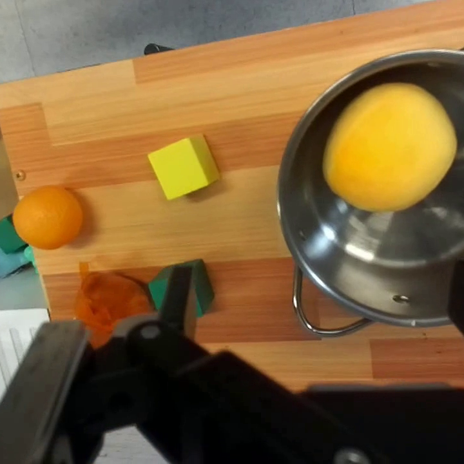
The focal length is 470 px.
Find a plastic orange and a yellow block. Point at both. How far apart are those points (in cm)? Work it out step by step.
Plastic orange: pixel (48, 216), depth: about 29.4 cm
Yellow block: pixel (183, 165), depth: about 27.0 cm
Gap in the image plane: about 9.2 cm
Depth gap = 29.4 - 27.0 = 2.4 cm
Straight-line distance = sqrt(gap in the image plane^2 + depth gap^2) = sqrt(9.2^2 + 2.4^2) = 9.5 cm
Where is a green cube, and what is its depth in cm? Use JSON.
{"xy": [2, 234], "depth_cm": 42.5}
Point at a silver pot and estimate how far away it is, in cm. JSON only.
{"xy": [377, 258], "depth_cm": 27.7}
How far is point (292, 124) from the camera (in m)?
0.276
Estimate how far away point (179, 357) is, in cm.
9.9
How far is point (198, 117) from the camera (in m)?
0.287
